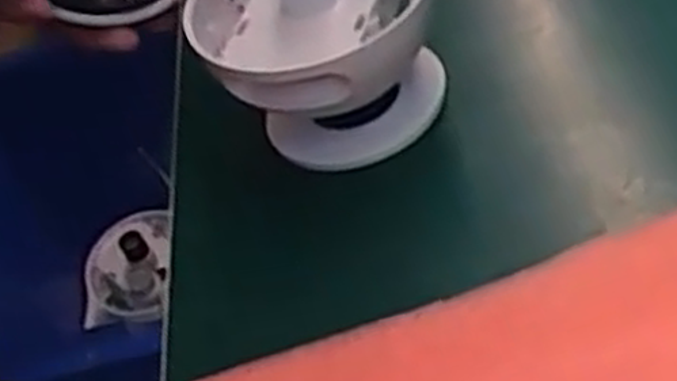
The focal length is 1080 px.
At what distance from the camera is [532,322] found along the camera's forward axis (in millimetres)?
409

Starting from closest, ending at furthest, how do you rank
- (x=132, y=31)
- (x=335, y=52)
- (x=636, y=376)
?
(x=636, y=376) < (x=335, y=52) < (x=132, y=31)

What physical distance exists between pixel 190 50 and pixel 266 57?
4.5cm

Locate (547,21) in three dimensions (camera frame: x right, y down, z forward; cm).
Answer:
(10.9, -8.8, 55.6)

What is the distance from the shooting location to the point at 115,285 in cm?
108.0

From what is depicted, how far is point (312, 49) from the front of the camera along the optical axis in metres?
0.47

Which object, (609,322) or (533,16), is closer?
(609,322)

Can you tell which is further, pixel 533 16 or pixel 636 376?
pixel 533 16

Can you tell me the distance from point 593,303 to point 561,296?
1.3cm

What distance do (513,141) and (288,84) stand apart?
0.378 feet

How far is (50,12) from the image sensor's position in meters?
0.53

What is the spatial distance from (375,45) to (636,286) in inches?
5.99

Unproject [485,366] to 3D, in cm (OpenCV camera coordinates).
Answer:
(5.5, 6.6, 40.7)

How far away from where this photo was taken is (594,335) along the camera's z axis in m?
0.39

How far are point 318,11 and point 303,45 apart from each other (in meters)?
0.04

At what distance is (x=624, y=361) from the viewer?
1.253 feet

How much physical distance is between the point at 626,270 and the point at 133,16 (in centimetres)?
27.7

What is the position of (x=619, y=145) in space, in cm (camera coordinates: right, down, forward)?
(12.9, -2.1, 49.0)

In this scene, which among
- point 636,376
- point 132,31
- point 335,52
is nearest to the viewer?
point 636,376

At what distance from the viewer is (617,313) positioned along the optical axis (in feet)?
1.29

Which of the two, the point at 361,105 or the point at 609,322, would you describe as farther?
the point at 361,105

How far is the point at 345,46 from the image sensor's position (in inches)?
18.17

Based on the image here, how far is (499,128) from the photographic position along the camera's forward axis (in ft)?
1.71
